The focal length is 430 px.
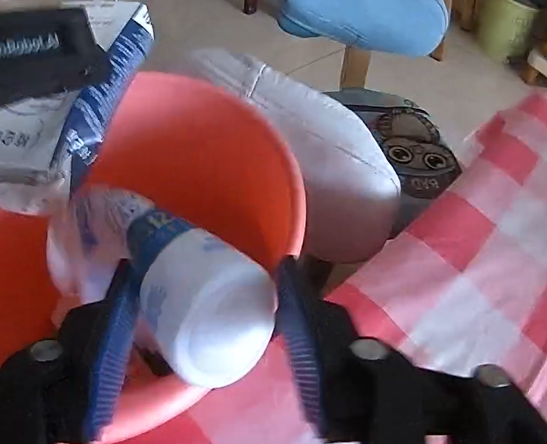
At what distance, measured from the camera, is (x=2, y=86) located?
0.083m

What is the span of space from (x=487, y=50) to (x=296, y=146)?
4.550ft

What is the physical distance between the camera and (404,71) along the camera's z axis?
1.201 meters

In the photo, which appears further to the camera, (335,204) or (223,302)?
(335,204)

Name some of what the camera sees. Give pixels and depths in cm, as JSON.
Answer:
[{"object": "pink bin", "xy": [213, 152], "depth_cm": 26.4}, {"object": "checked table", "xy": [525, 264], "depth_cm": 25.7}, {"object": "white bottle", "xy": [184, 285], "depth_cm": 10.1}]

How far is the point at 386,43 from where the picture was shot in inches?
22.78

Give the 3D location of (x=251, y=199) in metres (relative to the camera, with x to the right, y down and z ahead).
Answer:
(-0.013, -0.013, 0.243)

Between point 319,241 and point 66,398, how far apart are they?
0.285 meters

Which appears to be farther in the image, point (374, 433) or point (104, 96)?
point (104, 96)

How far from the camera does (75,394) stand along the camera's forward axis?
6.9 cm

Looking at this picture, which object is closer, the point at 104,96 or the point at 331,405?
the point at 331,405

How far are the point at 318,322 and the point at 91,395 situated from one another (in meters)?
0.050

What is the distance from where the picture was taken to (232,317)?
0.349ft

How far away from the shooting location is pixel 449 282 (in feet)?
0.805

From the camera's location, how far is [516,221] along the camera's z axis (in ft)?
0.916

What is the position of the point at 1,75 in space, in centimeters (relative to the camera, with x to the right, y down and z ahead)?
(-6.5, -3.4, 8.2)

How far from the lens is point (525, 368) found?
0.213 m

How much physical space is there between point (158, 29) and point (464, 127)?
1.006m
